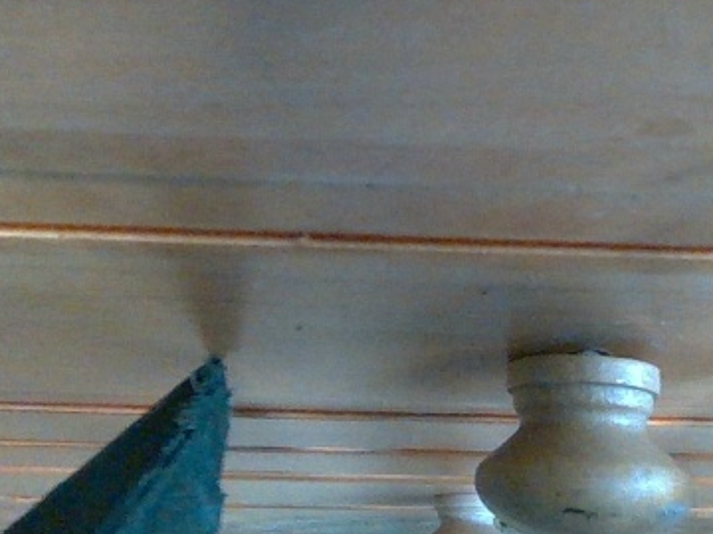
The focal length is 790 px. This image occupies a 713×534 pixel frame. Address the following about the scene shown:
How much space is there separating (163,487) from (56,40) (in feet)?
0.166

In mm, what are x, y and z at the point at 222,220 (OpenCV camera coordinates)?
(-11, -4, 65)

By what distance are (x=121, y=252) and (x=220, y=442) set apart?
0.037 metres

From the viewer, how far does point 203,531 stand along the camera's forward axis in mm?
95

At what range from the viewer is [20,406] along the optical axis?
12.9 cm

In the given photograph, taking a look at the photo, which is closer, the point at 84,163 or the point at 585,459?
the point at 84,163

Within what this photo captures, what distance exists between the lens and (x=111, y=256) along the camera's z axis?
2.84 inches

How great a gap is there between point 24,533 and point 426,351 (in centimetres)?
4.5

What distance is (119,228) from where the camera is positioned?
0.067 meters

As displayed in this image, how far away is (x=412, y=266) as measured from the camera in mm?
71

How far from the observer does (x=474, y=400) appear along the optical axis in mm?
117

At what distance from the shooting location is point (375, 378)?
107mm

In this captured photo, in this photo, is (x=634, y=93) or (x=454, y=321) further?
(x=454, y=321)

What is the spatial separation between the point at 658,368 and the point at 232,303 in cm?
5.5

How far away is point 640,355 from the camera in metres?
0.095

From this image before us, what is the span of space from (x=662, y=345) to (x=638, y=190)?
0.040 m

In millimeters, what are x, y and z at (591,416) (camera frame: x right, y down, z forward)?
(27, 17, 89)

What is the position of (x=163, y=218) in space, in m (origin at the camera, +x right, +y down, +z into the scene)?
(-0.016, -0.004, 0.066)

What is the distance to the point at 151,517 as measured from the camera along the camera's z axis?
0.081 metres

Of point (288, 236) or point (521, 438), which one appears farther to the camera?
point (521, 438)

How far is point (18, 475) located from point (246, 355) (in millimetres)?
135
